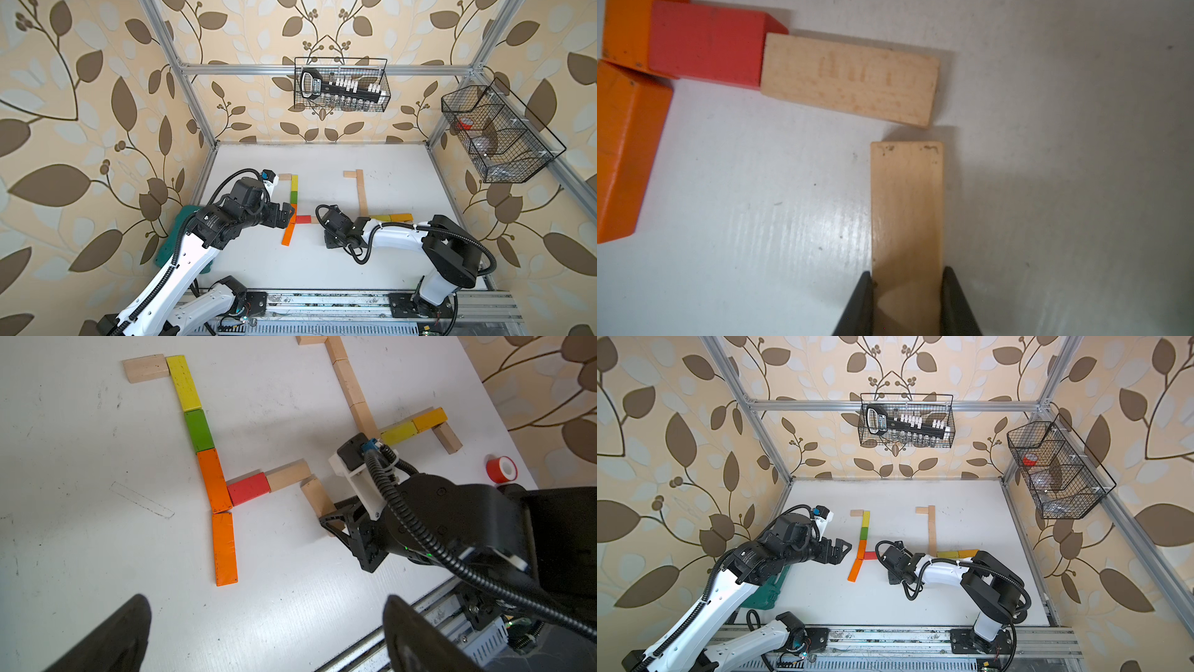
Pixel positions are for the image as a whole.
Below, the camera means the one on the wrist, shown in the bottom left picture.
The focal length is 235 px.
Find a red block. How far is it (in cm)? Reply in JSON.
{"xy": [247, 488], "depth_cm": 34.8}
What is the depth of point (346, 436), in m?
0.430
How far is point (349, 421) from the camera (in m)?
0.438
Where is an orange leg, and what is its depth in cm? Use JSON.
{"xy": [224, 549], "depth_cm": 31.9}
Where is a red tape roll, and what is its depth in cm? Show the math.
Position in the image: (501, 469)
Endpoints: (487, 472), (516, 467)
Span in pixels = sqrt((516 - 487)^2 + (472 - 467)^2) = 29 px
Physical span: about 5.8 cm
Distance from the camera = focal length * physical span / span in pixels = 235 * 5.8 / 29 = 47.0 cm
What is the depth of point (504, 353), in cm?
56.7
